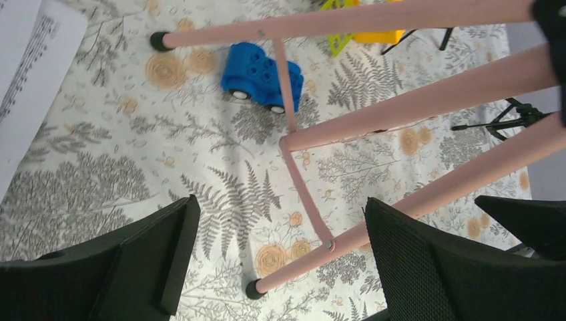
How far from the camera would you say the car near (x=260, y=77) is?

30.5 centimeters

When you look at this picture and think about how far things are from the camera, which would you say is nearer, point (x=477, y=303) or point (x=146, y=80)?

point (x=477, y=303)

Looking at this photo, what's the depth of point (x=355, y=158)?

40.5 centimeters

how much deeper in the frame is point (x=434, y=128) than point (x=103, y=121)

22.4 centimeters

What depth would a depth sensor at the camera report for point (x=215, y=245)?

30.7 centimeters

